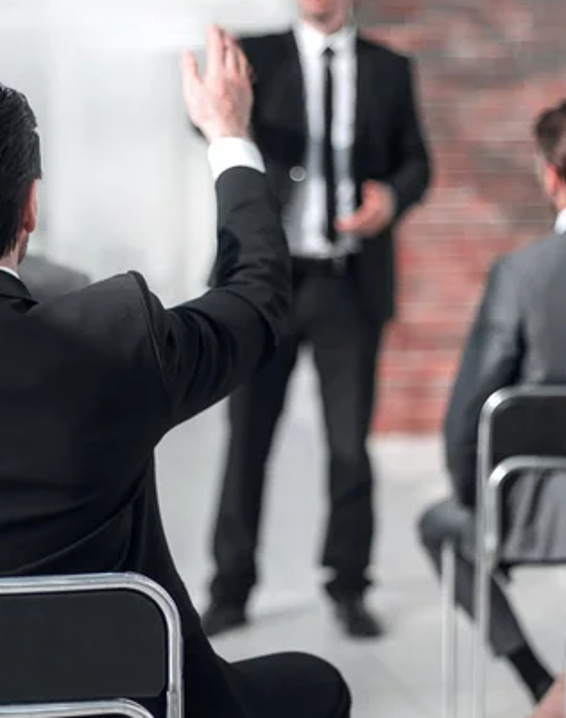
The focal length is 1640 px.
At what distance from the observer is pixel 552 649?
3.52 m

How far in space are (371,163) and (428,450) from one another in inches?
91.1

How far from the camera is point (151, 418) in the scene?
4.99 ft

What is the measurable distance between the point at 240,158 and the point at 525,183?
4.36 metres

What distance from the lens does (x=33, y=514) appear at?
4.81 ft

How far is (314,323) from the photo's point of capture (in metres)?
3.61

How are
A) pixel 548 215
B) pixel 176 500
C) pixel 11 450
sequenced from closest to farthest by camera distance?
1. pixel 11 450
2. pixel 176 500
3. pixel 548 215

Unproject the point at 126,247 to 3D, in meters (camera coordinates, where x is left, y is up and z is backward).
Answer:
(0.55, 0.39, -5.78)

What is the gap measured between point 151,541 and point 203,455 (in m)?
3.81

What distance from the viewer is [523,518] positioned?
2.77m

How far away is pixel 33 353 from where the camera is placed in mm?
1455

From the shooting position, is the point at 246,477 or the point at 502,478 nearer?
the point at 502,478

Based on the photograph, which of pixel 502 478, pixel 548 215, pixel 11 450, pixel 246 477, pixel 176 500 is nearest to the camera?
pixel 11 450

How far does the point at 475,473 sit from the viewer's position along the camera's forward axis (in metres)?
2.89

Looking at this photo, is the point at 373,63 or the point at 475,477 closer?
the point at 475,477

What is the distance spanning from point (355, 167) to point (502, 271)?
958mm

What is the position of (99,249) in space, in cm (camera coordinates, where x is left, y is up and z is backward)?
(66, 39, -588)

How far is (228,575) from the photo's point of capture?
11.7ft

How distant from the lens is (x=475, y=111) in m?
5.93

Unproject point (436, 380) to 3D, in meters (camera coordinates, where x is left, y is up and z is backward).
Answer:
(-0.56, -0.08, -6.03)

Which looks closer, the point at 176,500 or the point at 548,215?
the point at 176,500

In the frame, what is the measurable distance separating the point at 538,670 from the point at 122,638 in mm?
1638

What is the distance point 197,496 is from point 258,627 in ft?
4.62
